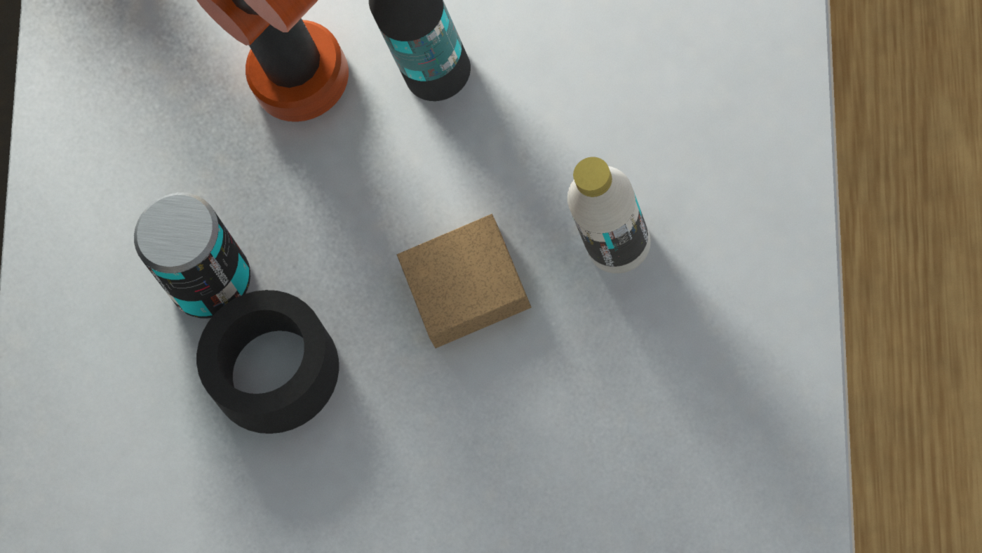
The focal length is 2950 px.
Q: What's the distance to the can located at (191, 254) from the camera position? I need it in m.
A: 2.47 m
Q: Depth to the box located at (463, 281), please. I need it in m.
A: 2.50 m
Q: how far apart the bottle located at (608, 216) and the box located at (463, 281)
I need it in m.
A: 0.16 m
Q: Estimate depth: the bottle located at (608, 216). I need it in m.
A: 2.41 m
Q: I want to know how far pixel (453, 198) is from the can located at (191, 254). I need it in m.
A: 0.24 m
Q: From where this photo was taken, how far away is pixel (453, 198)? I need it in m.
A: 2.56 m
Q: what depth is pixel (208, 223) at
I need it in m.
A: 2.47 m
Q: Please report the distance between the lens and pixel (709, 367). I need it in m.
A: 2.45 m
